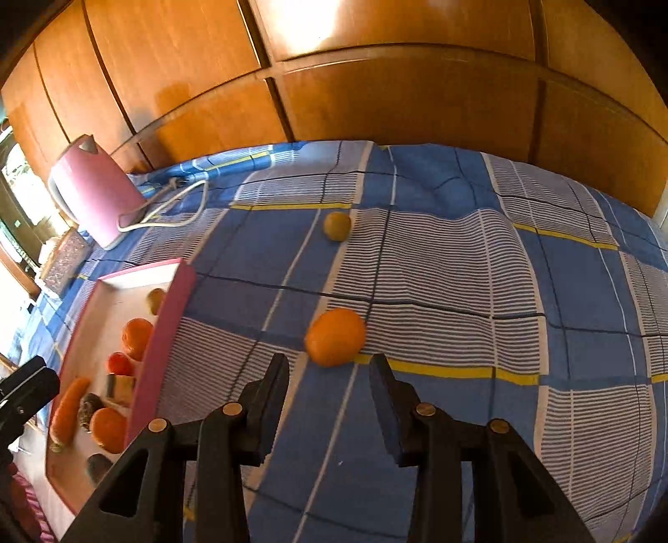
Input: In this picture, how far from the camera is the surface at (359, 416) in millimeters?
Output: Along the camera's viewing axis, the surface at (359, 416) is 143 mm out.
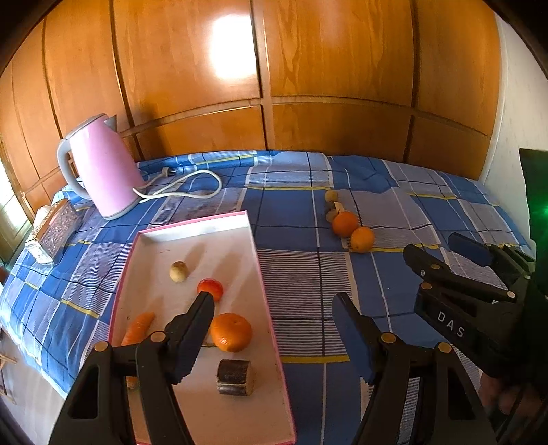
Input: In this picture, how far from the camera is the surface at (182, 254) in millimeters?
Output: Along the camera's viewing axis, the surface at (182, 254) is 293 mm out.
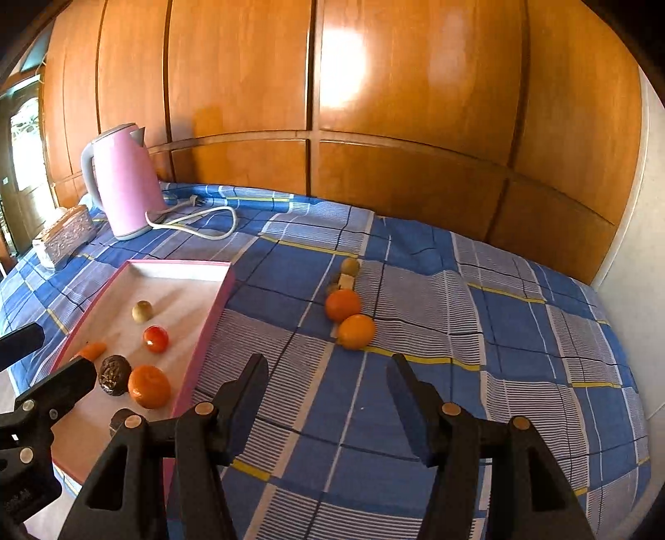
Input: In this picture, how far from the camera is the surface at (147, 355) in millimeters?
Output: Along the camera's viewing axis, the surface at (147, 355) is 221 mm out.
